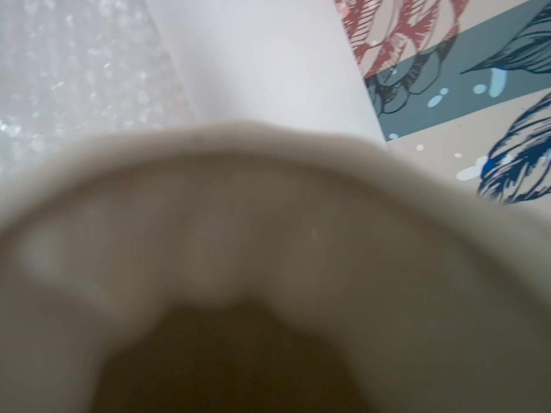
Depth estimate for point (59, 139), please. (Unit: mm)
about 126mm

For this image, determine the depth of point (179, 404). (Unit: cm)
about 8.5cm

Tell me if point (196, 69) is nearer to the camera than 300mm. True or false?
true

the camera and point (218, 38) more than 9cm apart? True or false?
true

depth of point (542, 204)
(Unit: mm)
about 405mm

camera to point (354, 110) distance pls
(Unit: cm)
about 34.4cm

